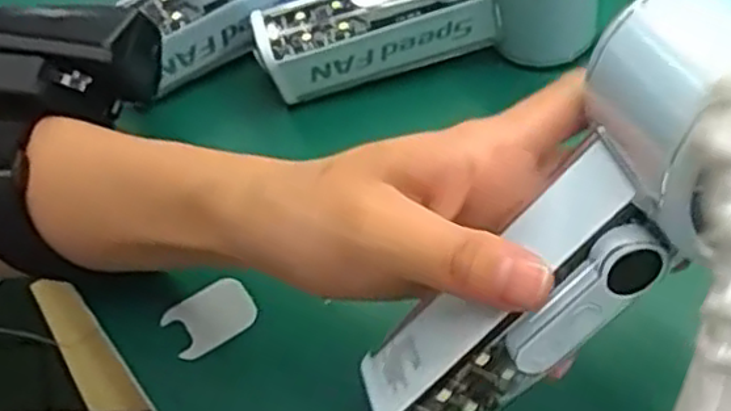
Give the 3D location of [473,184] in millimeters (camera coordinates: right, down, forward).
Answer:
(30, -5, 216)

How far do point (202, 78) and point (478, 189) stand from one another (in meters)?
0.213

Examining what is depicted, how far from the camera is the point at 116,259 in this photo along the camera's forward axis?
30.2 cm

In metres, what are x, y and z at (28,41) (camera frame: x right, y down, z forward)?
(-0.113, -0.055, 0.311)

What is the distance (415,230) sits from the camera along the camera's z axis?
21.2cm

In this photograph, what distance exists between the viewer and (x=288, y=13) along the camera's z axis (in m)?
0.361

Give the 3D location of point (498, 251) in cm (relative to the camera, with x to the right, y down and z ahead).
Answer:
(3.5, 1.2, 20.2)

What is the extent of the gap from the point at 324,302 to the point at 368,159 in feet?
0.400

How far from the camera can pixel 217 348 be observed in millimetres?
327

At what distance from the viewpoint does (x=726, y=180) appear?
0.157 meters

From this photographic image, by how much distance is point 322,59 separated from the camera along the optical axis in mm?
355

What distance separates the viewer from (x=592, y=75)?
21.3 cm

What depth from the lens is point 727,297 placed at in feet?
0.504

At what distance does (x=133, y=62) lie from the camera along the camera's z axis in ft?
1.030

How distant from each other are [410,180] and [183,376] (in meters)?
0.152

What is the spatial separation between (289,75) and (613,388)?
0.190 metres

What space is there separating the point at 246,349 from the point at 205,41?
0.138 metres
